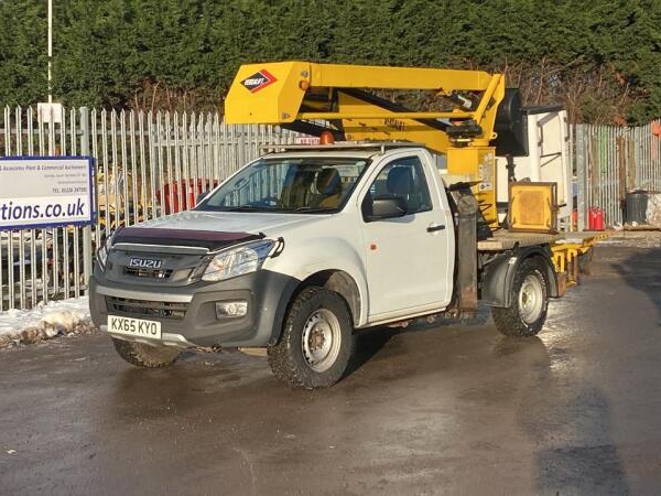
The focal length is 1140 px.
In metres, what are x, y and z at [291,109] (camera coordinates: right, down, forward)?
(-0.33, -1.18, 9.70)

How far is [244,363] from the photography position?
9.95 m

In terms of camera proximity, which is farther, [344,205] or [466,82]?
[466,82]

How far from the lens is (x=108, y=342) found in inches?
446

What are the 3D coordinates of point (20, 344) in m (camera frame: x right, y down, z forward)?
(-3.10, 0.96, 11.31)

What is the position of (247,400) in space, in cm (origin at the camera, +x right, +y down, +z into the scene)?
(-62, 114, 849)

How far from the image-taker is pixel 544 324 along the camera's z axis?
12155 millimetres

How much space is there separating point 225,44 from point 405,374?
80.6ft

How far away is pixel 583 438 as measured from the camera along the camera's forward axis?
24.1ft

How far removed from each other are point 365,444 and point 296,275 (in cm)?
172

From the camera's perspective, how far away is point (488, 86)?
467 inches

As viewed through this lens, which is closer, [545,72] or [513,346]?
[513,346]

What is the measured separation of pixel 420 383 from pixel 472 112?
11.6ft

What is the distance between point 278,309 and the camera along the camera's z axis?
8.35 meters

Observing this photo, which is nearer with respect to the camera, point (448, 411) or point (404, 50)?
point (448, 411)

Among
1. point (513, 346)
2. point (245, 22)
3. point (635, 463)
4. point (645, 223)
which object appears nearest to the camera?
point (635, 463)

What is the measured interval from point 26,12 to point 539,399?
30.5m

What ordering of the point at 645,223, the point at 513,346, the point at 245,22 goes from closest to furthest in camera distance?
the point at 513,346 → the point at 645,223 → the point at 245,22

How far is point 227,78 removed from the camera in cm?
3275

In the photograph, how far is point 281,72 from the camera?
9664 millimetres

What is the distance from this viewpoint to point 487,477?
6.48m

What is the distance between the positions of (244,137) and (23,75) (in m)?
18.5

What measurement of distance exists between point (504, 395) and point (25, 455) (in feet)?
11.9
